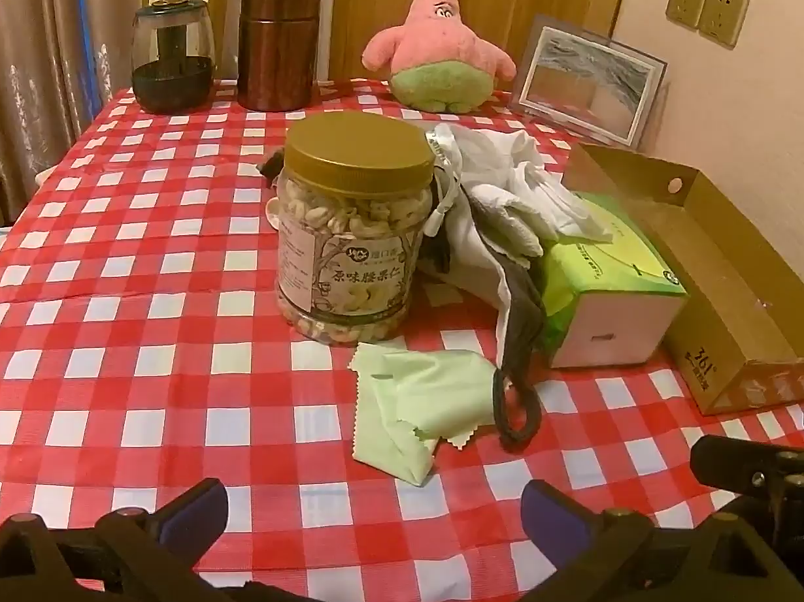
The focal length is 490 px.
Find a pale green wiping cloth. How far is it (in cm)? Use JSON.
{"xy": [406, 404], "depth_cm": 28.8}
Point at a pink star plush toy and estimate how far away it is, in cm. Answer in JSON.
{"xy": [439, 51], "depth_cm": 56.2}
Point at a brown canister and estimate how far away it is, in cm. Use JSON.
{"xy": [279, 44], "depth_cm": 53.4}
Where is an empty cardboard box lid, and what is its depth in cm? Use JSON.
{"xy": [740, 292], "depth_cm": 43.7}
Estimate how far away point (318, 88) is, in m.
0.674
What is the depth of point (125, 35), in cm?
116.7
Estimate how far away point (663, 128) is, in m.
0.598
